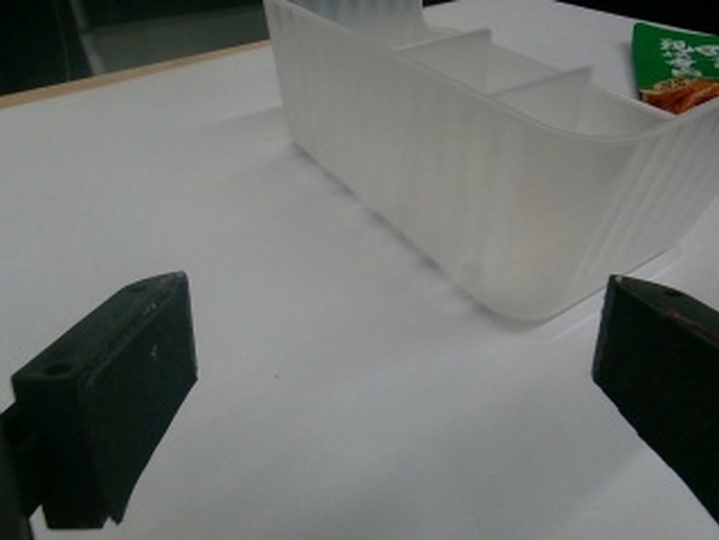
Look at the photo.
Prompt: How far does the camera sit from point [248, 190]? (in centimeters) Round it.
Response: Point [248, 190] sits about 29 centimetres away.

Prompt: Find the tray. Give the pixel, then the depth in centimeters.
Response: [502, 169], 17 centimetres

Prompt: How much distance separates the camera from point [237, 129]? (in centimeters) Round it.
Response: Estimated at 35 centimetres.

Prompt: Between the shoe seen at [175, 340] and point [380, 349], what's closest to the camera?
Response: This photo doesn't show any shoe.

